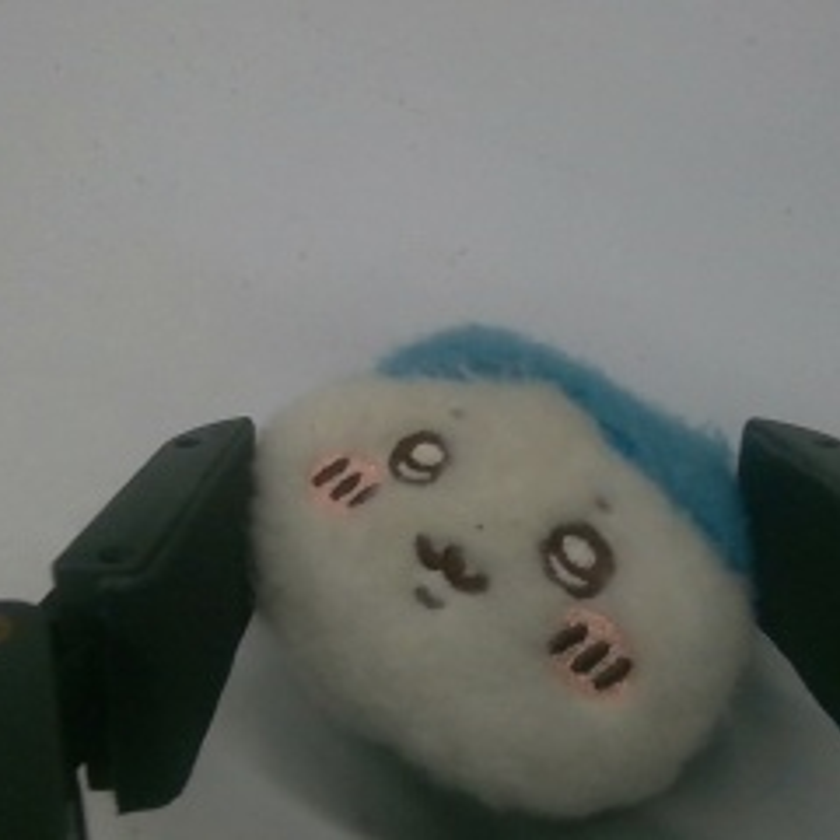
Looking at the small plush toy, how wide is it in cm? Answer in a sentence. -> The true width of the small plush toy is 5.8 centimeters.
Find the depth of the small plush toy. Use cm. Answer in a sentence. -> The small plush toy has a depth from the camera of 7.4 centimeters.
